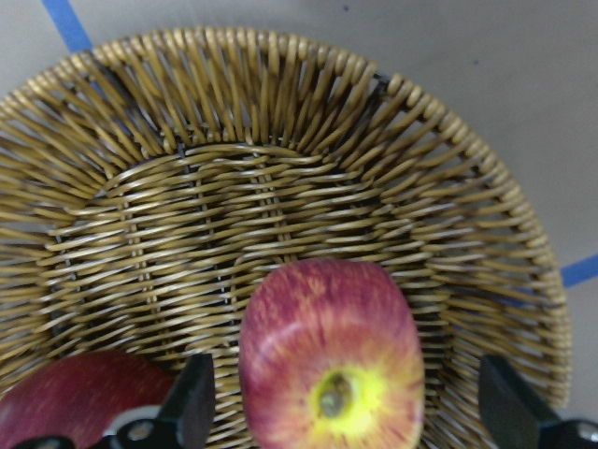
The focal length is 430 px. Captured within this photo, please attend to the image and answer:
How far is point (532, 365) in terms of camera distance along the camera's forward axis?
157 millimetres

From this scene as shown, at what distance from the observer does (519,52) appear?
15.6 centimetres

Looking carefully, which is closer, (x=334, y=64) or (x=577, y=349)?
(x=334, y=64)

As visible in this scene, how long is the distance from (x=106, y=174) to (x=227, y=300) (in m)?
0.066

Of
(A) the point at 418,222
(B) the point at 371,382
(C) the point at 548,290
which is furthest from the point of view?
(A) the point at 418,222

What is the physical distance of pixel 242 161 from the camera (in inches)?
6.26

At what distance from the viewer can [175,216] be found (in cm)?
16.4

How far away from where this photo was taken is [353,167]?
0.520 ft

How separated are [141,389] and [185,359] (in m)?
0.022

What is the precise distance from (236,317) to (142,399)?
44 millimetres

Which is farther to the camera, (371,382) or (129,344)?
(129,344)

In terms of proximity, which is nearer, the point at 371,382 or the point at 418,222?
the point at 371,382

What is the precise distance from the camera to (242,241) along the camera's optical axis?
16.7 centimetres

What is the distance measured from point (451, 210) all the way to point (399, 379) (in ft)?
0.211

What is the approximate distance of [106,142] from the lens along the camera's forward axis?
15.3 centimetres

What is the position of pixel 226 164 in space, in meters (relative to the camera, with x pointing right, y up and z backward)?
(-0.028, 0.022, -0.158)

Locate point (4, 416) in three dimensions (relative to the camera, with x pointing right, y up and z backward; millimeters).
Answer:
(-93, -60, -133)

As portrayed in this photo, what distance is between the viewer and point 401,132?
0.464 feet

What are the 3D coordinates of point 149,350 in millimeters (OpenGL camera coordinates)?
(-63, -52, -177)

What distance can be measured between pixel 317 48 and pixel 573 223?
0.123 m

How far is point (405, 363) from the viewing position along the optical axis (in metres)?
0.118

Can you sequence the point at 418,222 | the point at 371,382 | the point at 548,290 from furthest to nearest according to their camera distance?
the point at 418,222, the point at 548,290, the point at 371,382
